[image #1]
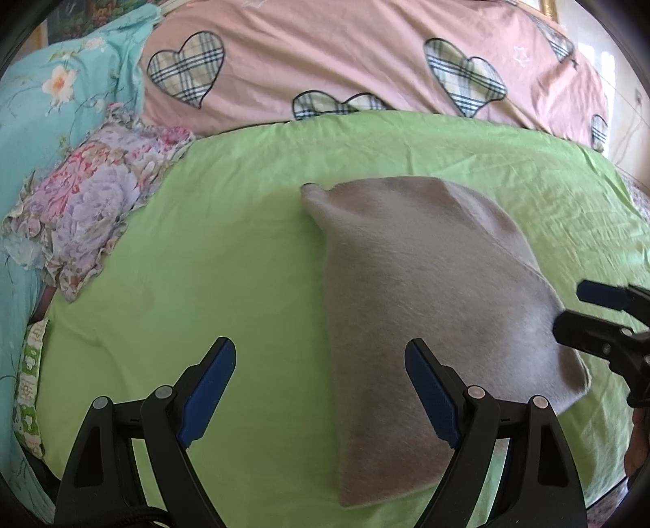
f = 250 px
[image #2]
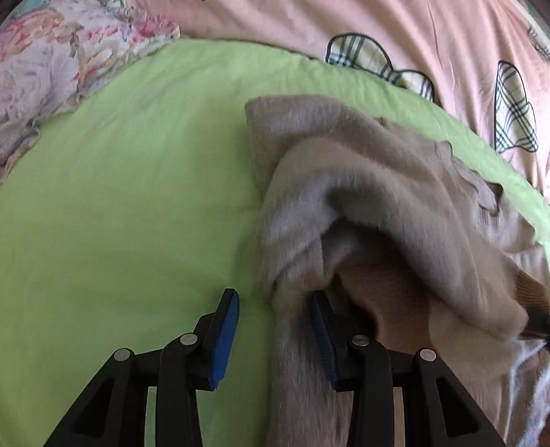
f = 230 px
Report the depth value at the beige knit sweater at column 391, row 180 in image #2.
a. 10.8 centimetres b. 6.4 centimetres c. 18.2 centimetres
a
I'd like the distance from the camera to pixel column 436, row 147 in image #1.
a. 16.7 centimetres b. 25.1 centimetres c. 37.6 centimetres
c
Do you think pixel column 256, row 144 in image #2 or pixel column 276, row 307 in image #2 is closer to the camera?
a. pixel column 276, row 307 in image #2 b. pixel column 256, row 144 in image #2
a
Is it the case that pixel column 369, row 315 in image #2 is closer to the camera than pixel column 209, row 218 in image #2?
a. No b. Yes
b
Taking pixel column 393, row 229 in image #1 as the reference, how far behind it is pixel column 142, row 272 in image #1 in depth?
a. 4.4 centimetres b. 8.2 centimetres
b
